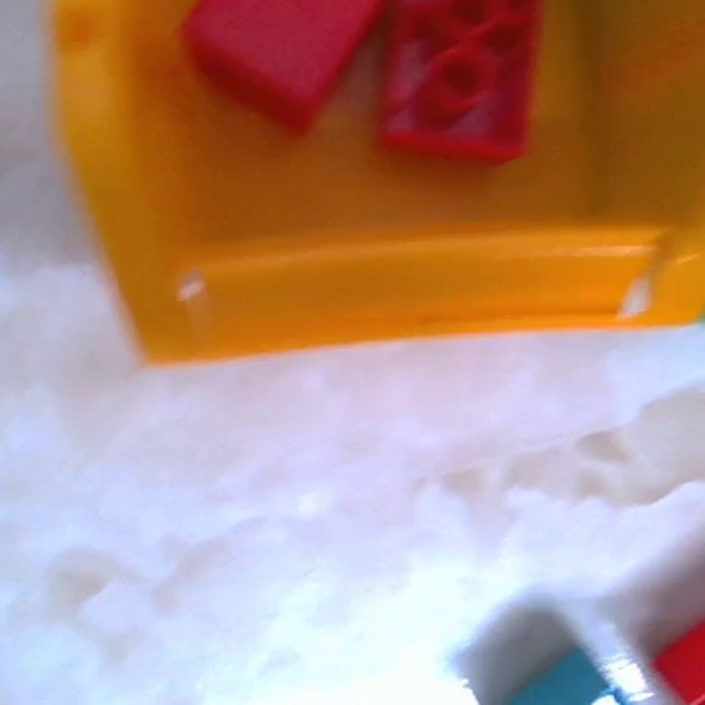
tool tip to the orange bin seen at (x=375, y=286)	2.5in
